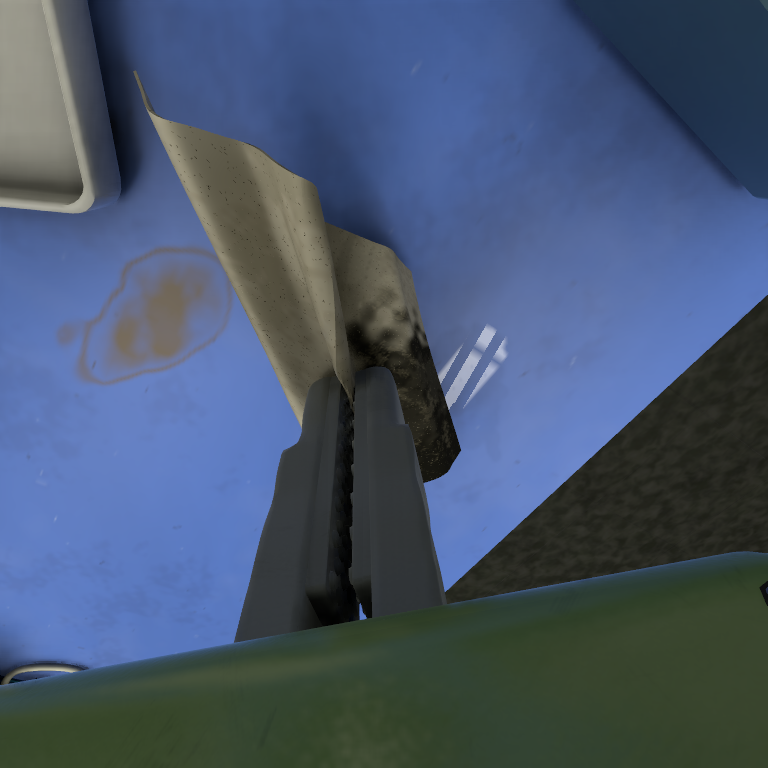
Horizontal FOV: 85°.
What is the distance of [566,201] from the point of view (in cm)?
14.6

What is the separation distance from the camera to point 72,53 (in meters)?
0.11

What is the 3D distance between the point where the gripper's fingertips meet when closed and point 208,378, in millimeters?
69

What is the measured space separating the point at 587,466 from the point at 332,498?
132.1 cm

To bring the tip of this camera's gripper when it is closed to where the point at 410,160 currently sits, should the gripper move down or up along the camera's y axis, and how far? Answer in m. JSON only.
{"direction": "up", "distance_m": 0.070}

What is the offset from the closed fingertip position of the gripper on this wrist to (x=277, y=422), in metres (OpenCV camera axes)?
(-0.038, 0.020, 0.040)

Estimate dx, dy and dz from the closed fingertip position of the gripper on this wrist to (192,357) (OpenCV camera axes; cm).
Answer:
(-6.8, -0.7, 2.1)

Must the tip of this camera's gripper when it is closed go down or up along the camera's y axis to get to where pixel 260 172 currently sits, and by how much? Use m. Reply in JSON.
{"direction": "up", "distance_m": 0.046}

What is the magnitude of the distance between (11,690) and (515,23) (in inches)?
7.01

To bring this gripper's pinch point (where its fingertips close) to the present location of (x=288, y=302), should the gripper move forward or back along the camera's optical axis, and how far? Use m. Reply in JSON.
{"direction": "back", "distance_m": 0.032}

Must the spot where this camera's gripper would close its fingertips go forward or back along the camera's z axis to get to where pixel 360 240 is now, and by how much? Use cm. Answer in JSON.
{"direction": "back", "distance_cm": 2.8}

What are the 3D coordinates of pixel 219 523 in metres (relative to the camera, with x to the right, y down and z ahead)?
(-0.085, 0.072, 0.215)

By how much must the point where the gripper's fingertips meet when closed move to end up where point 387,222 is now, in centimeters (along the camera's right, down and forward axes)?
(1.0, -5.3, 0.1)

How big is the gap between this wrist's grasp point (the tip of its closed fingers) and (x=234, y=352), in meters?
0.06

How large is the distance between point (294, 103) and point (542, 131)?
7.9 centimetres

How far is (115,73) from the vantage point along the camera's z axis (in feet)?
0.40

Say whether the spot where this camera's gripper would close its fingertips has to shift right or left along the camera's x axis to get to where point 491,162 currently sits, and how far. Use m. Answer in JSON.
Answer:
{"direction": "right", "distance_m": 0.045}

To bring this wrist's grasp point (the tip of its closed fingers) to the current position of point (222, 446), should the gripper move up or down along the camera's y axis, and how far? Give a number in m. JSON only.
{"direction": "down", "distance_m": 0.032}

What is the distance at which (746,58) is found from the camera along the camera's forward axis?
0.301 feet

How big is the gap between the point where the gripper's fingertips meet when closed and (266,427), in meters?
0.06
